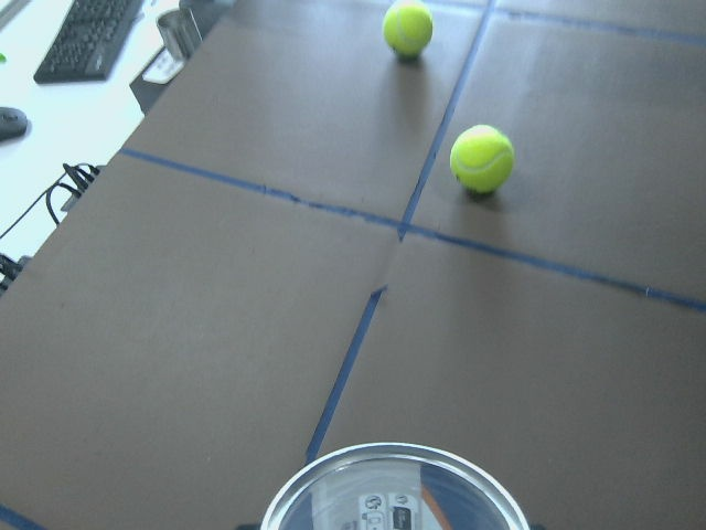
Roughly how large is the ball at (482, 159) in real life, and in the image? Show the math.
Real size ≈ 7.0 cm
Endpoints: (459, 136), (504, 181)
Size in the image = sqrt((504 - 459)^2 + (181 - 136)^2) = 64 px
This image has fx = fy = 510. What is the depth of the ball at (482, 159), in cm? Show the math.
Distance = focal length * real size / size in the image = 510 * 7.0 / 64 = 55.8 cm
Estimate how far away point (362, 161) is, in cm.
63.4
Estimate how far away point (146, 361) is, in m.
0.516
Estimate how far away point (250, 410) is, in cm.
47.9
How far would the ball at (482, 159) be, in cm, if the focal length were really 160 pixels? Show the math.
Distance = focal length * real size / size in the image = 160 * 7.0 / 64 = 17.5 cm
